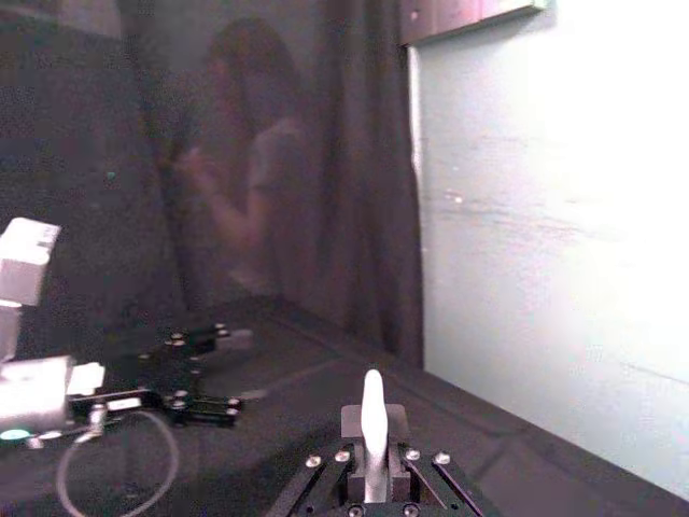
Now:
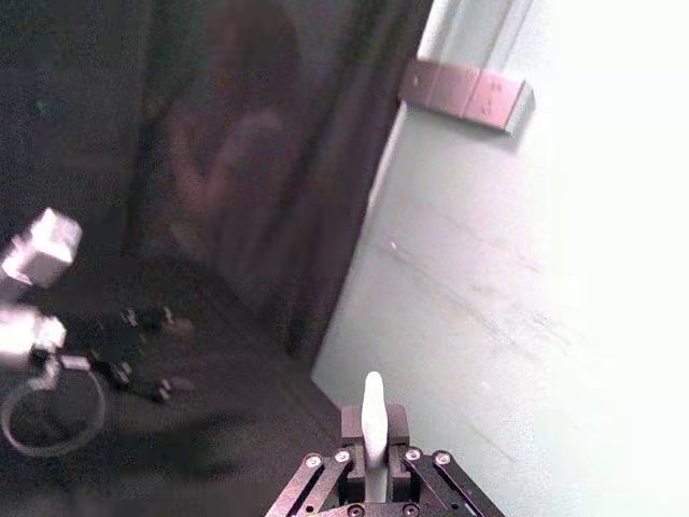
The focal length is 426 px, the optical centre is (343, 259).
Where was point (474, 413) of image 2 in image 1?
[634, 349]
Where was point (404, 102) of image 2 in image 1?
[411, 47]
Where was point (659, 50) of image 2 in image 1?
out of view
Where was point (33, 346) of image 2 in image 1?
[70, 396]
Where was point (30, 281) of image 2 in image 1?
[15, 302]
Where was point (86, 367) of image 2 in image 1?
[137, 406]
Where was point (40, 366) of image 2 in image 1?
[84, 419]
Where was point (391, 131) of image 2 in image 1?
[409, 83]
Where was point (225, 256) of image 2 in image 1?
[288, 279]
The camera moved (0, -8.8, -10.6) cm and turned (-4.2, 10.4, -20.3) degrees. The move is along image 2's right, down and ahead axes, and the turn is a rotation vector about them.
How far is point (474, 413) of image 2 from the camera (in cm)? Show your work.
In image 1: (634, 349)
Lens distortion: small
With the camera's turn undone = (634, 349) rotated by (4.2, -10.4, 20.3) degrees = (492, 383)
Shift in y = 383 - 413 = -30 px
Pixels from centre = 383 - 259 = 124 px
Depth = (focal length * move down - pixels from centre * move ahead) / shift = (426 * (-8.8) - 124 * (-10.6)) / (-30) = (-3748.8 - (-1314.4)) / (-30) = -2434.4 / (-30) = 81.1 cm
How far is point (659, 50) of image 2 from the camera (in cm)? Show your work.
In image 1: out of view, so can't triangulate
Estimated depth: about 61.3 cm
